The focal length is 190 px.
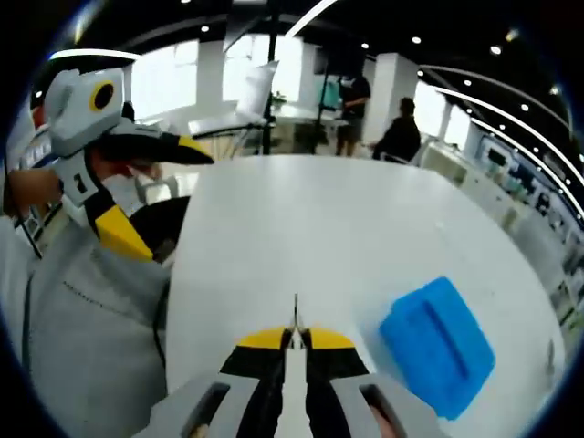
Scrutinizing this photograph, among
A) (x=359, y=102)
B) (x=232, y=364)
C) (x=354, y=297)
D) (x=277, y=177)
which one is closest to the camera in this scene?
(x=232, y=364)

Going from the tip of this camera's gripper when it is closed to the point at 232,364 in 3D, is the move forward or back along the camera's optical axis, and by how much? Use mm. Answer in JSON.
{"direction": "back", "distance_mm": 65}

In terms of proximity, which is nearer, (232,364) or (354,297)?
(232,364)

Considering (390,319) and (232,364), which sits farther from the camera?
(390,319)

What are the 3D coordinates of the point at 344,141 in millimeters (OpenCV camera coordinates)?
(679, -1247, 2383)

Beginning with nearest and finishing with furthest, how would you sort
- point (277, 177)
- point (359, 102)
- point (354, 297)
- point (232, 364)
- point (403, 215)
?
1. point (232, 364)
2. point (354, 297)
3. point (403, 215)
4. point (277, 177)
5. point (359, 102)

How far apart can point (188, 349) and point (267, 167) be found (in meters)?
0.514

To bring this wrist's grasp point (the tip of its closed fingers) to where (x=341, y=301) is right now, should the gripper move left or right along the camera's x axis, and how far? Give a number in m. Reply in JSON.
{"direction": "right", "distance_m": 0.059}

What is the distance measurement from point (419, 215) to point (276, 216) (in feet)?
1.233

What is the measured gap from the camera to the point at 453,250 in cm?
34.5

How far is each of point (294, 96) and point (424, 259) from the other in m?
4.485

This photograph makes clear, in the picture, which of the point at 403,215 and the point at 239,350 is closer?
the point at 239,350

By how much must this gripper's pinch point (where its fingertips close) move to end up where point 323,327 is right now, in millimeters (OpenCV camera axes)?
(31, 52, 88)

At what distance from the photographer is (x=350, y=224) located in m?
0.375

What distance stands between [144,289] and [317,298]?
0.783ft

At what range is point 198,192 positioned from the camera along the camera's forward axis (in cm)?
42.0

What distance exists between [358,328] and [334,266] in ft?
0.341

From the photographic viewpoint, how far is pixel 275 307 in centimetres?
22.9

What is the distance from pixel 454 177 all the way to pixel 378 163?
3.148 metres

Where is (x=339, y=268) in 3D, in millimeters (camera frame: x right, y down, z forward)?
(69, 55, 287)

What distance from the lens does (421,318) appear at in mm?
218

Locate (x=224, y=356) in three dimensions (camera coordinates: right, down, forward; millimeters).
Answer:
(-78, 136, 171)

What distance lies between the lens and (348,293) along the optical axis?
0.833 feet

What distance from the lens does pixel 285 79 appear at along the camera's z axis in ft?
10.631

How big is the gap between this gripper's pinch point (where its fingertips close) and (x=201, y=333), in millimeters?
141

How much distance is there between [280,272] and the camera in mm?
272

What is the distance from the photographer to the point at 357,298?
0.247 metres
